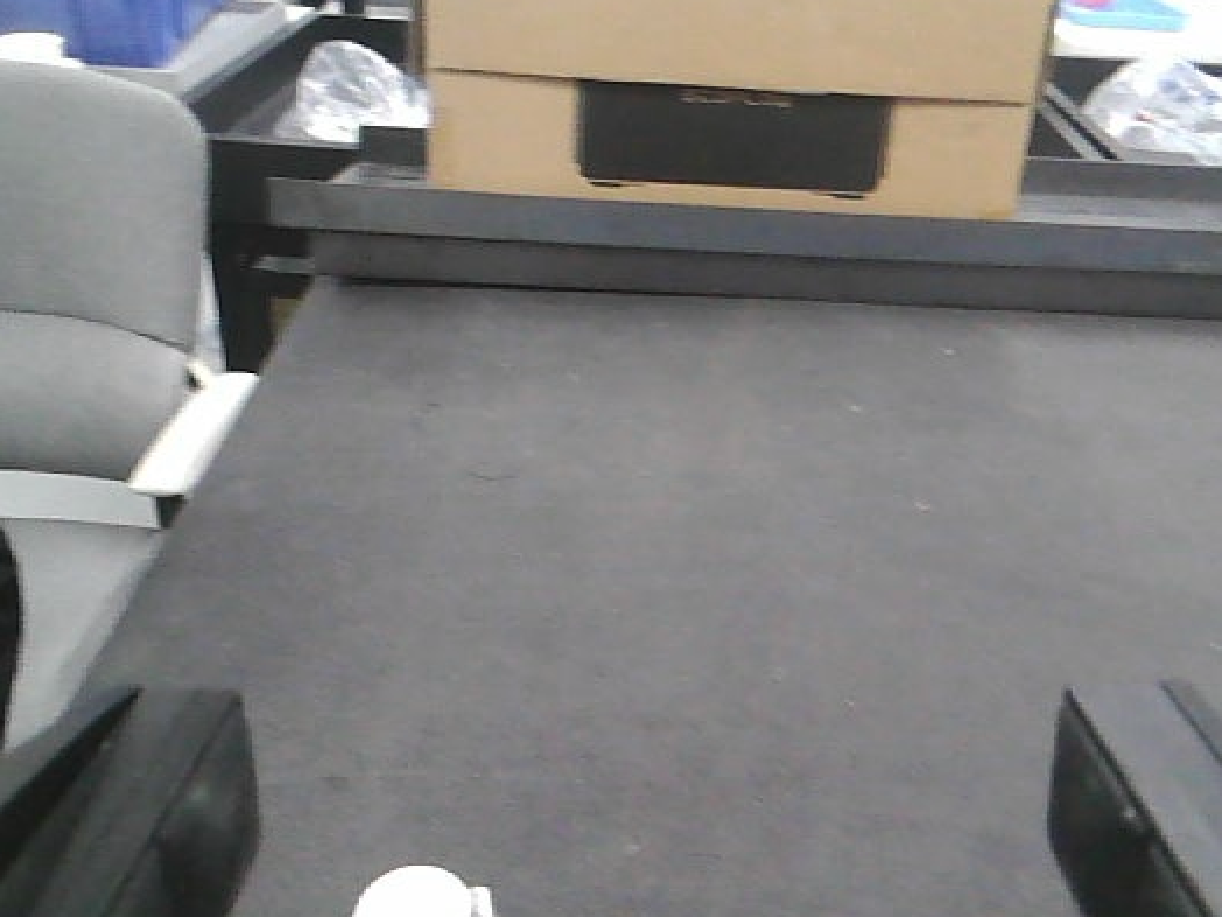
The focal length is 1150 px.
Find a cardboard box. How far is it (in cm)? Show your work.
Location: (796, 64)
Edge pixels: (430, 67), (1038, 67)
Apparent size = 1038 − 430 = 608 px
Physical size ≈ 45.6 cm
Distance = focal length × physical size ÷ apparent size = 1150 × 45.6 ÷ 608 = 86.2 cm
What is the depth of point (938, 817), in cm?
49.8
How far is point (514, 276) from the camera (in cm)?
92.1
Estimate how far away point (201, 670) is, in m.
0.553
